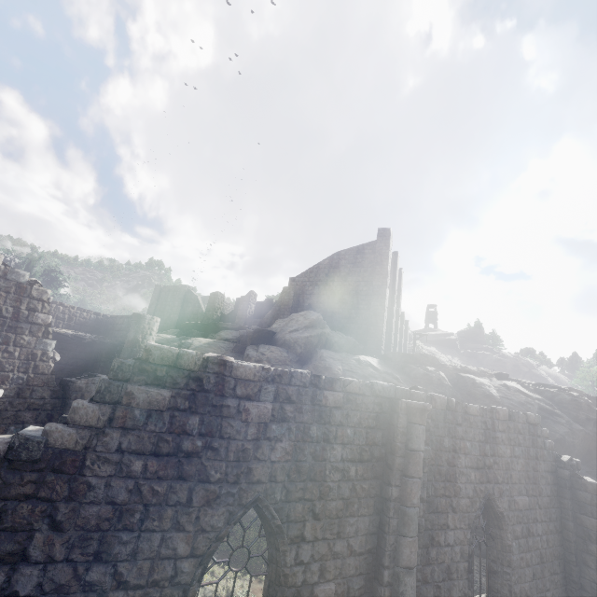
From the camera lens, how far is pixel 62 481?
4961mm

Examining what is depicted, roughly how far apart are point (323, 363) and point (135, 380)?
14812 mm

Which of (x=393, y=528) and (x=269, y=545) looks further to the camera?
(x=393, y=528)

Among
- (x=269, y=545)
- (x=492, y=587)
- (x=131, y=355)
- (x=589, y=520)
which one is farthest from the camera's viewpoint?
(x=131, y=355)

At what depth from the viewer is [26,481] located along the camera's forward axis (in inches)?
188

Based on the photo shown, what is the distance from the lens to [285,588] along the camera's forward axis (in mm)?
6293

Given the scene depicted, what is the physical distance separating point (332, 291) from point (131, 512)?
84.9 ft

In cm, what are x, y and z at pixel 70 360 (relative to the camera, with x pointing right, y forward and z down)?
(-1609, 2106, 438)

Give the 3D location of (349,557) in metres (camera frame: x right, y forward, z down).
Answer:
(1.22, 7.17, 6.22)

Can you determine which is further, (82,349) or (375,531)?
(82,349)

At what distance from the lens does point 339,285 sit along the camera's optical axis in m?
29.9

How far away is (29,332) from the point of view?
38.8 feet

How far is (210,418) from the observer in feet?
20.2

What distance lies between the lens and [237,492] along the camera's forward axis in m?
6.16

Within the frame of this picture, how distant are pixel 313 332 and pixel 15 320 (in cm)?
1640

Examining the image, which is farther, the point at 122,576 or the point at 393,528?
the point at 393,528

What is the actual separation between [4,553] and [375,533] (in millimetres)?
7459

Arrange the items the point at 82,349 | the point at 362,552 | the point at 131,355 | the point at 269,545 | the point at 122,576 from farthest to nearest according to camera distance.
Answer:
1. the point at 82,349
2. the point at 131,355
3. the point at 362,552
4. the point at 269,545
5. the point at 122,576

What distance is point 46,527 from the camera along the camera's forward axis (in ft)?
15.7

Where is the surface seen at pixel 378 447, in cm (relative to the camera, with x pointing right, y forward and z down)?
(217, 812, 405)

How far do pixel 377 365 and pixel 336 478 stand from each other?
46.0ft

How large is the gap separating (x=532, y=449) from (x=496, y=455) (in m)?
2.44

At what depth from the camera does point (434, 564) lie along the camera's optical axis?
329 inches
